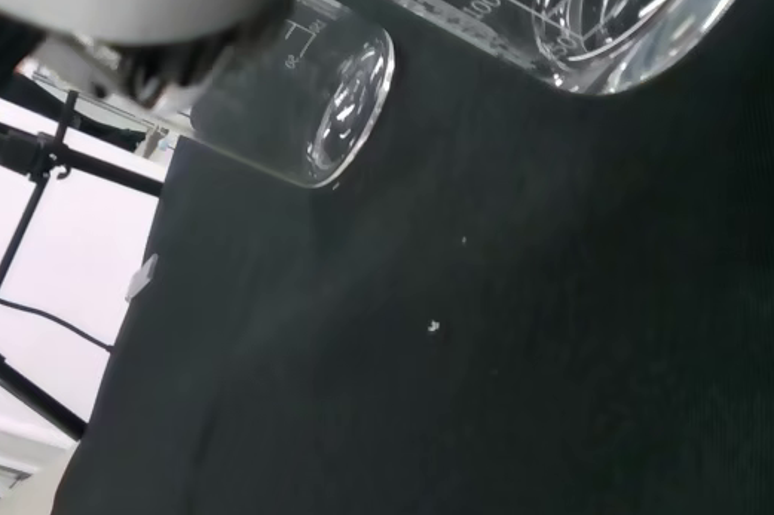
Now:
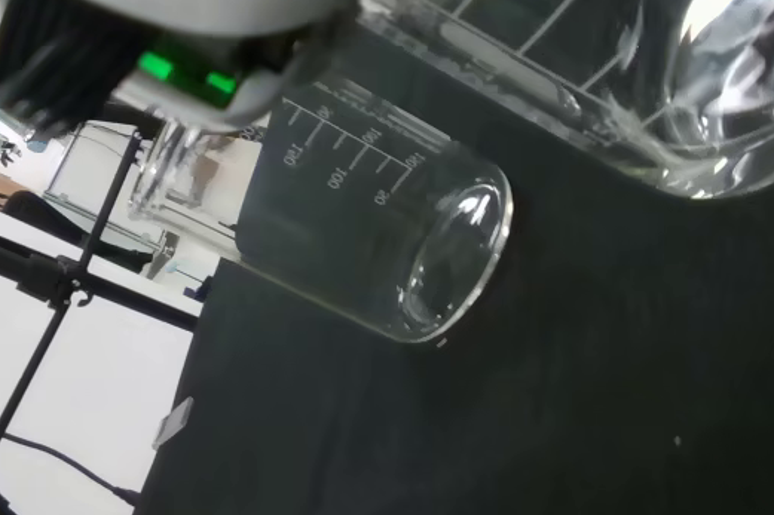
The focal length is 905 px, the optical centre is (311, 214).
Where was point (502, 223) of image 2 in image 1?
[384, 79]
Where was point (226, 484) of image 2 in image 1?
[179, 322]
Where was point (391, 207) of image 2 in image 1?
[299, 70]
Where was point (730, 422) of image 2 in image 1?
[501, 222]
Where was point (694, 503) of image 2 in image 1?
[472, 284]
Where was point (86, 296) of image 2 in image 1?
[65, 169]
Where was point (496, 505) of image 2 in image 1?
[357, 306]
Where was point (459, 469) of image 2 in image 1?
[337, 284]
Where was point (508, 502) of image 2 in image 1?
[365, 303]
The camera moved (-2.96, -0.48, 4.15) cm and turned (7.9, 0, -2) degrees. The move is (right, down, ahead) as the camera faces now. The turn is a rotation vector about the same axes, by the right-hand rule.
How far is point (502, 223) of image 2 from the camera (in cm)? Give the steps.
Same point in image 1: (384, 79)
Lens distortion: small
With the camera's turn undone = (384, 79) rotated by (-7.9, 0, 2) degrees = (386, 207)
Disparity in x = 386 - 502 = -116 px
Pixels from centre = 386 - 311 = 75 px
Depth = (focal length · move right - pixels from centre · move ahead) / disparity = (905 · (-2.96) - 75 · 4.15) / (-116) = (-2678.8 - 311.25) / (-116) = -2990.05 / (-116) = 25.8 cm
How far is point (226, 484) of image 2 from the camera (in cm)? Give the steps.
Same point in image 1: (179, 322)
Lens distortion: small
With the camera's turn undone = (179, 322) rotated by (-7.9, 0, 2) degrees = (170, 447)
Disparity in x = 170 - 226 = -56 px
Pixels from centre = 170 - 311 = -141 px
Depth = (focal length · move right - pixels from centre · move ahead) / disparity = (905 · (-2.96) - (-141) · 4.15) / (-56) = (-2678.8 - (-585.15)) / (-56) = -2093.65 / (-56) = 37.4 cm
